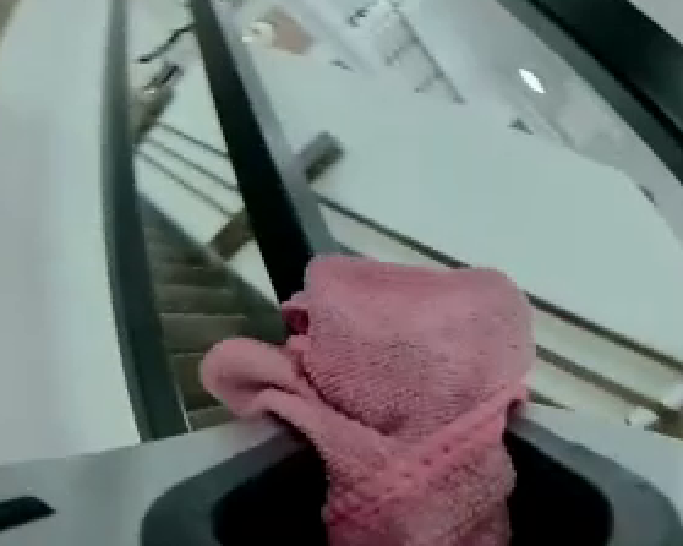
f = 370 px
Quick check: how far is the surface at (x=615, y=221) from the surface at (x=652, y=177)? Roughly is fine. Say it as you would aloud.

Eighteen feet

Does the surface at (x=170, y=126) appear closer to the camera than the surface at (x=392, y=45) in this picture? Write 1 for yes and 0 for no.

1

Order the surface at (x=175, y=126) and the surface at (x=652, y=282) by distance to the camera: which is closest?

The surface at (x=652, y=282)

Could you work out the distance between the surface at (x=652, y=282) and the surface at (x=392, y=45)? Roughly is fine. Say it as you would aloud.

Twenty-two feet

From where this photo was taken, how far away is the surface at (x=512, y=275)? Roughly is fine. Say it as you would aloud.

Five feet

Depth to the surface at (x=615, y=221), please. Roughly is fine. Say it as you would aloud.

Four feet

